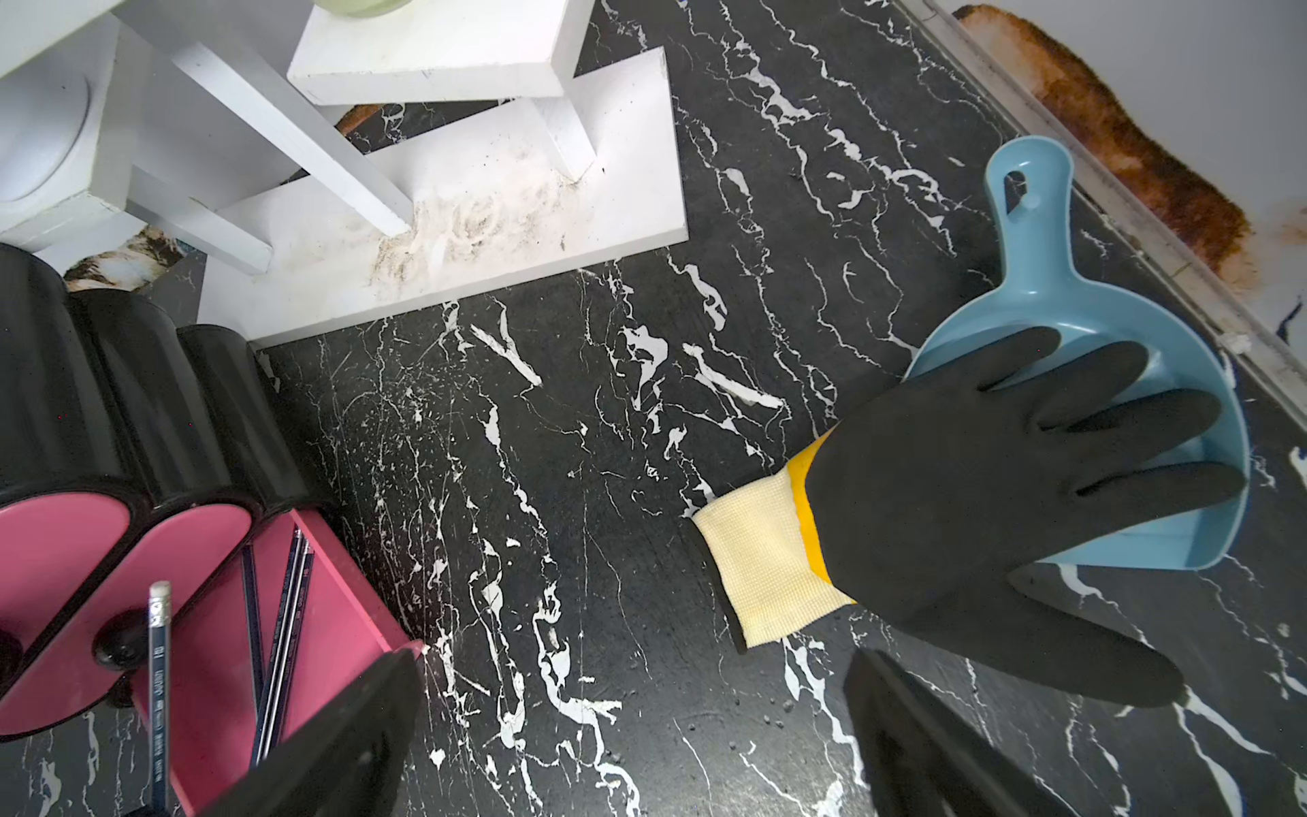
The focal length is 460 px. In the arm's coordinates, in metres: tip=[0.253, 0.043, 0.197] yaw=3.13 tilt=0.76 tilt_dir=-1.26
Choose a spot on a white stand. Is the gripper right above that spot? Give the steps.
White stand: pixel (510, 225)
Spot straight below the gripper: (726, 592)
Error right in the picture ≈ -0.154 m
Error up in the picture ≈ 0.244 m
Picture right, in the arm's axes = (cos(yaw), sin(yaw)) = (cos(3.13), sin(3.13)) = (-1.000, 0.012)
Picture up, in the arm's axes = (-sin(yaw), cos(yaw)) = (-0.012, -1.000)
Move = error right * picture right + error up * picture up = -0.154 * (-1.000, 0.012) + 0.244 * (-0.012, -1.000) = (0.151, -0.246) m
Target = tip + move = (0.253, 0.043) + (0.151, -0.246) = (0.404, -0.203) m
Length of the move = sqrt(0.151^2 + (-0.246)^2) = 0.289 m
Lined up (within 0.02 m)? 0.289 >= 0.02, so no
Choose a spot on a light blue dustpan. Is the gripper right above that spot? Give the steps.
Light blue dustpan: pixel (1045, 296)
Spot straight below the gripper: (726, 592)
Error right in the picture ≈ 0.170 m
Error up in the picture ≈ 0.142 m
Picture right, in the arm's axes = (cos(yaw), sin(yaw)) = (cos(3.13), sin(3.13)) = (-1.000, 0.012)
Picture up, in the arm's axes = (-sin(yaw), cos(yaw)) = (-0.012, -1.000)
Move = error right * picture right + error up * picture up = 0.170 * (-1.000, 0.012) + 0.142 * (-0.012, -1.000) = (-0.172, -0.140) m
Target = tip + move = (0.253, 0.043) + (-0.172, -0.140) = (0.081, -0.097) m
Length of the move = sqrt((-0.172)^2 + (-0.140)^2) = 0.222 m
Lined up (within 0.02 m)? 0.222 >= 0.02, so no
